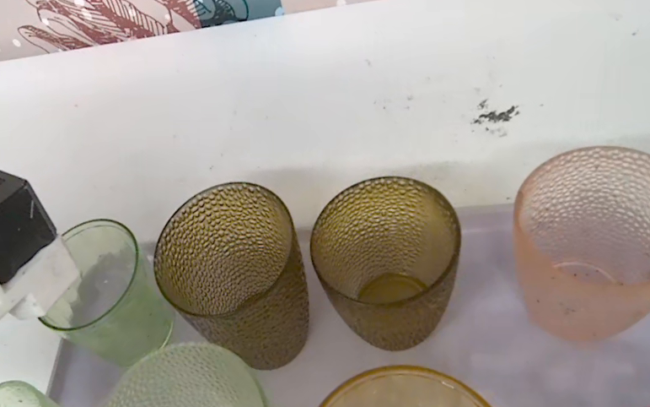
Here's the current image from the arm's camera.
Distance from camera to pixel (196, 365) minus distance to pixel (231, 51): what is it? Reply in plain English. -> Depth difference is -11.8 in.
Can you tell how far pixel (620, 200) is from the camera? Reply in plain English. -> Looks like 12.4 in.
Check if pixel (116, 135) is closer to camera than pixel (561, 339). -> no
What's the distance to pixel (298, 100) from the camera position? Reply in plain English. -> Depth: 19.1 in.
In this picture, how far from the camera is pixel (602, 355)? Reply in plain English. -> It's roughly 12.8 in from the lens.
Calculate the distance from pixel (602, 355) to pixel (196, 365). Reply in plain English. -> Somewhere around 8.5 in.
